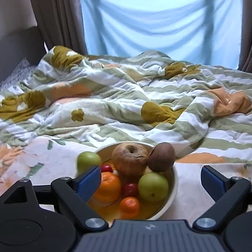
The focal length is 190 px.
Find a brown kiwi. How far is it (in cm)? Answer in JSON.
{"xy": [161, 157], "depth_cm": 32.5}
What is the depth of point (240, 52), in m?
1.175
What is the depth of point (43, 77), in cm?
103.6
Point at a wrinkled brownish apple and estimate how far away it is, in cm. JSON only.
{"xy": [130, 158], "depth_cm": 32.9}
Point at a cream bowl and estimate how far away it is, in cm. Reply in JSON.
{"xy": [174, 185], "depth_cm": 31.8}
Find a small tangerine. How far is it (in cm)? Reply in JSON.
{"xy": [130, 204], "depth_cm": 28.8}
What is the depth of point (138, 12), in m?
1.289
